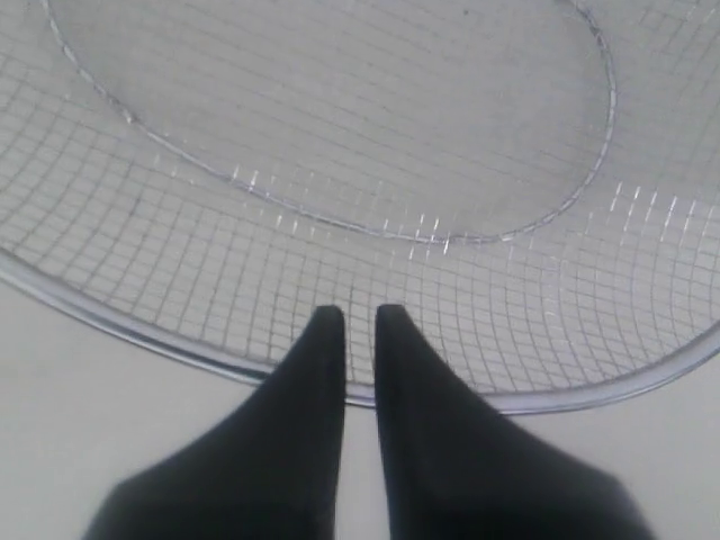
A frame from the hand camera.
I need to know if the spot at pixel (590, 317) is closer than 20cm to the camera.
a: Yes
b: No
b
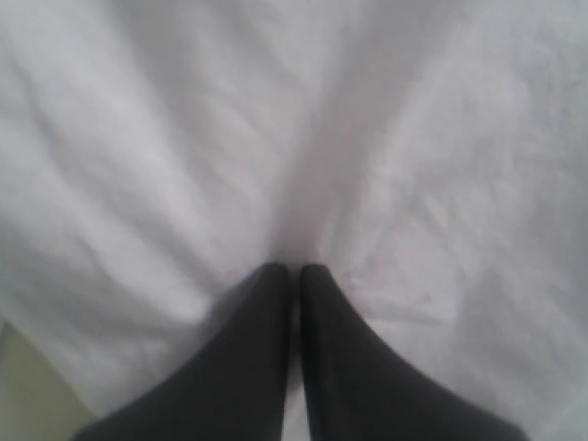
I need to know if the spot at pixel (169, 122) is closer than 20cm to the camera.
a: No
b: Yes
b
